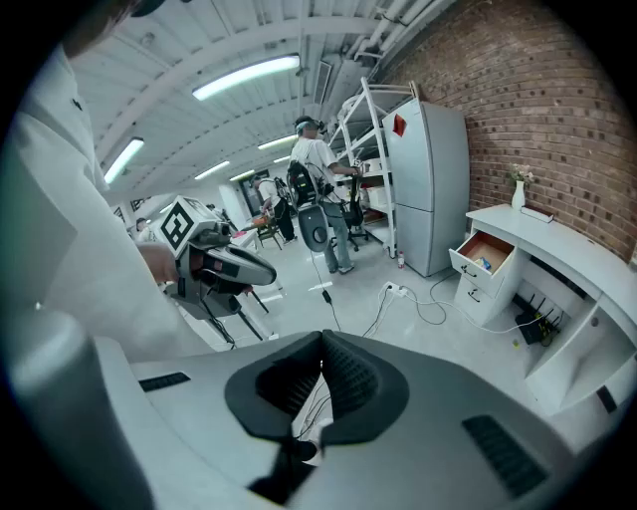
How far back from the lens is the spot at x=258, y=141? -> 3.862 metres
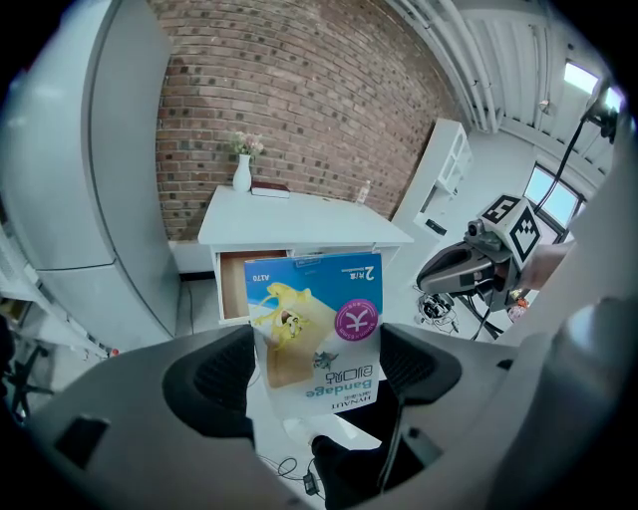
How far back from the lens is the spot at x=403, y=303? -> 1.638 metres
